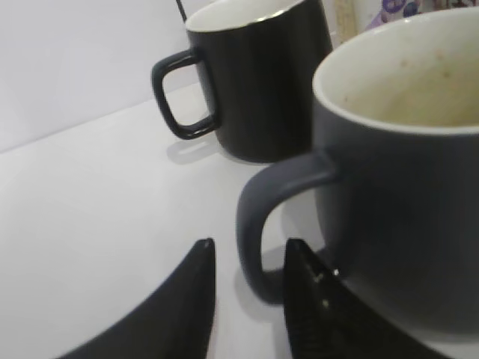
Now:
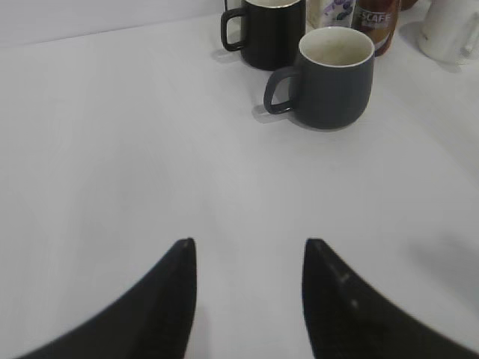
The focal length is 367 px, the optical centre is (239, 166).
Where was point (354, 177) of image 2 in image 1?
out of view
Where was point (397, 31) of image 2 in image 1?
out of view
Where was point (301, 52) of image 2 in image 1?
[326, 105]
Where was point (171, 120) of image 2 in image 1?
[40, 332]
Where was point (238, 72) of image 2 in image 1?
[213, 177]
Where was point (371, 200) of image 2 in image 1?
out of view
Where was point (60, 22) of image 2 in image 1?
out of view
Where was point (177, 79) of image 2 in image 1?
[93, 214]
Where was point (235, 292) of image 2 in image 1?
out of view
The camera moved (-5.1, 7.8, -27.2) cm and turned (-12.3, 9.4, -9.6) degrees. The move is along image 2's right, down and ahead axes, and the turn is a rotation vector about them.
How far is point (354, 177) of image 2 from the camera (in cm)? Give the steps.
In image 1: out of view, so can't triangulate
Estimated depth ≈ 36.9 cm
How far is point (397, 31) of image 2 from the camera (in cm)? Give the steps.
In image 1: out of view, so can't triangulate
Estimated depth ≈ 55.3 cm
